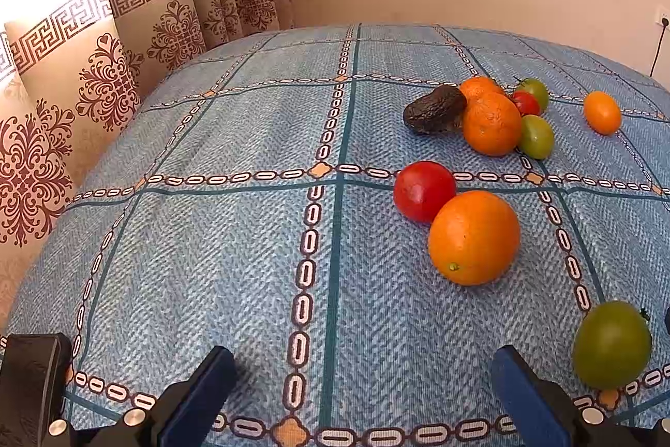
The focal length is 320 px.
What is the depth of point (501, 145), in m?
0.177
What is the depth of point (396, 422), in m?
0.102
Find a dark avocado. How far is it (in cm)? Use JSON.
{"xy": [434, 111], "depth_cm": 17.8}
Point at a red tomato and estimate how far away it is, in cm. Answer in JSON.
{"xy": [423, 191], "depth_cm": 14.4}
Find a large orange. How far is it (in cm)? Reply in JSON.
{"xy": [474, 238], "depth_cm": 12.2}
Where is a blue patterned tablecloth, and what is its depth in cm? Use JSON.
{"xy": [240, 253], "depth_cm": 14.9}
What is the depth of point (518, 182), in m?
0.173
